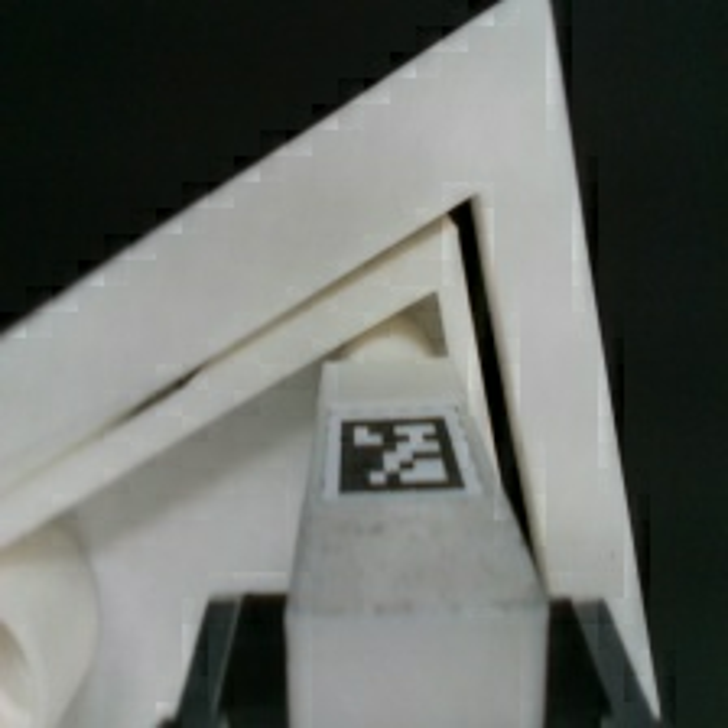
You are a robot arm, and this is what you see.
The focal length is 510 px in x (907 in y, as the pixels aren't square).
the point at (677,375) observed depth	5.5 inches.
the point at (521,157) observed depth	4.2 inches.
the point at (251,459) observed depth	5.9 inches.
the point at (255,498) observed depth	5.9 inches.
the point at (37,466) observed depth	5.0 inches.
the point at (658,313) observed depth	5.4 inches.
